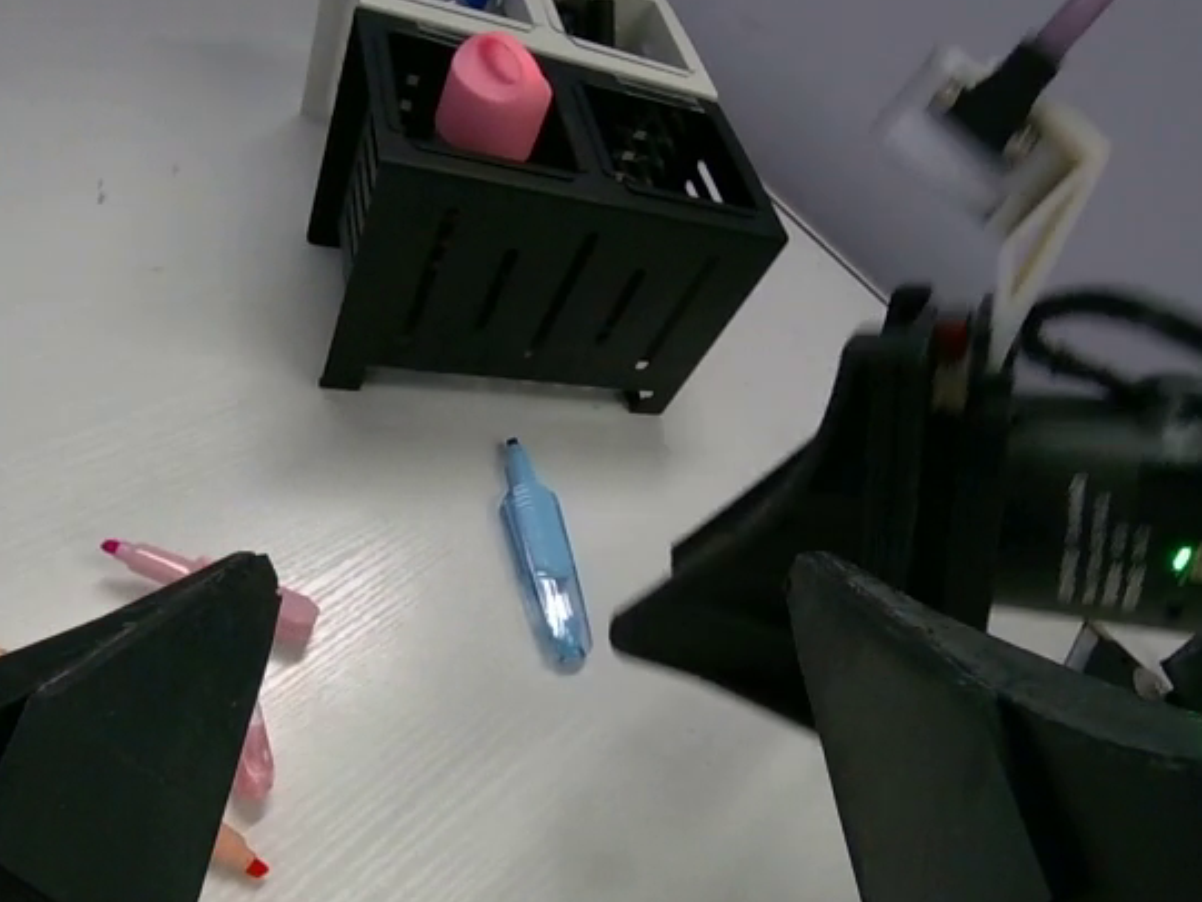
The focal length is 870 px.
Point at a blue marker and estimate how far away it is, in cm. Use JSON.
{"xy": [541, 583], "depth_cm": 38.0}
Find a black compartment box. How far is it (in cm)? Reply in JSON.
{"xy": [516, 287], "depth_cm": 37.9}
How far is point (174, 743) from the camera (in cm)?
11.4
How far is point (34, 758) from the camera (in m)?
0.085
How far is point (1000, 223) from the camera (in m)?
0.192
